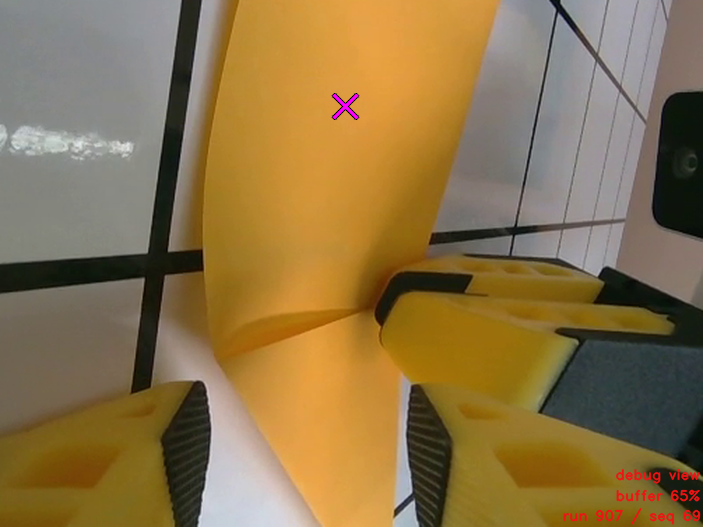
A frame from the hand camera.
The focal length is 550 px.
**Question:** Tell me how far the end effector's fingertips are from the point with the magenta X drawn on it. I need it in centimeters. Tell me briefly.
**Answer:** About 6.3 centimetres straight-line.

